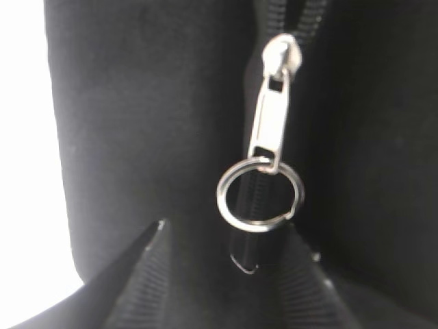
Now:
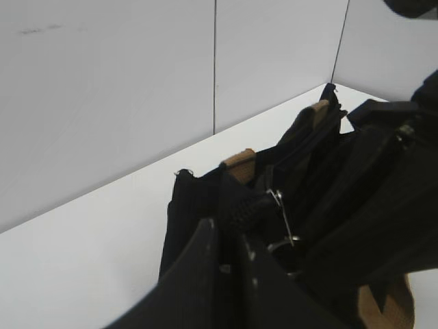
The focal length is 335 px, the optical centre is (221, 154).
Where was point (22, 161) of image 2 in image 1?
out of view
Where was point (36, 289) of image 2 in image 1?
out of view
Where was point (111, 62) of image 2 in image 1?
out of view
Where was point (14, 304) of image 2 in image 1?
out of view
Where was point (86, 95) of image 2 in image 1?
out of view
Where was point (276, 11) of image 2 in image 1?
out of view
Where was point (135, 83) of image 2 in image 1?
out of view
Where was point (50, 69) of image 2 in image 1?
out of view
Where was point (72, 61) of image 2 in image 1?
out of view
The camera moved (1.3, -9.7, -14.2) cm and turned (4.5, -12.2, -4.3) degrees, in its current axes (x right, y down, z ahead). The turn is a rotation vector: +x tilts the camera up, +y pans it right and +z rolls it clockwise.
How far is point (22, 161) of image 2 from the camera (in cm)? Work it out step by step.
In image 1: out of view, so can't triangulate
Depth ≈ 40.9 cm
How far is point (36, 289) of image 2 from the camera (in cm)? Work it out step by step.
In image 1: out of view, so can't triangulate
Depth ≈ 35.8 cm
